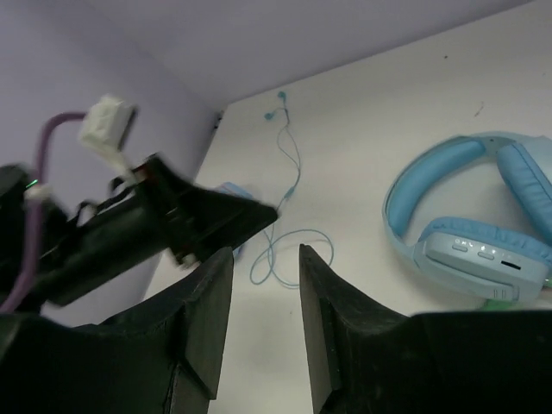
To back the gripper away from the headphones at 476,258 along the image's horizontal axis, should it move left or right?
left

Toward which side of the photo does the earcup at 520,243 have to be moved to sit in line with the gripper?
left

